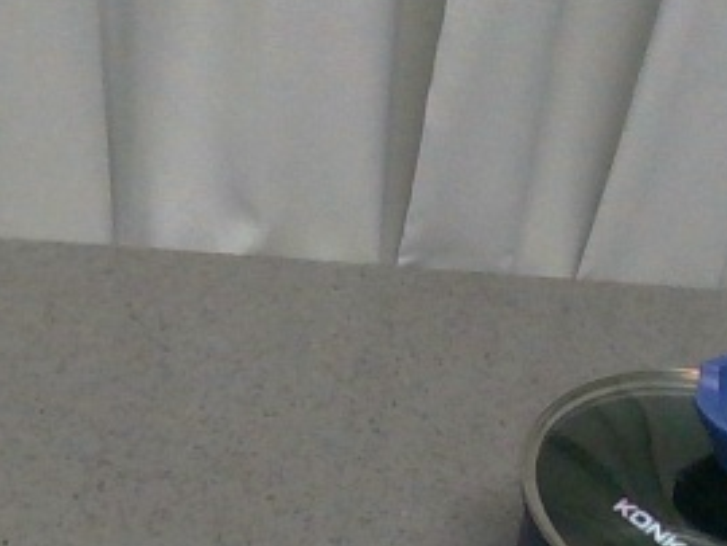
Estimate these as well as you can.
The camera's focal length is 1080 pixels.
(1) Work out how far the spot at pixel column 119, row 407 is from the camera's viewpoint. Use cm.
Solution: About 57.7 cm
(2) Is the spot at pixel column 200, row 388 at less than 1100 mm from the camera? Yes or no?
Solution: Yes
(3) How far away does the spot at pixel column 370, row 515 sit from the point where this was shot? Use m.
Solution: About 0.520 m
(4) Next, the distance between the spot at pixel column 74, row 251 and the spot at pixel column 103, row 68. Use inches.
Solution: About 4.9 in
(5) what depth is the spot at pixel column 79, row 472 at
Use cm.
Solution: About 52.6 cm
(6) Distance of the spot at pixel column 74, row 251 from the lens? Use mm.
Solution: About 726 mm
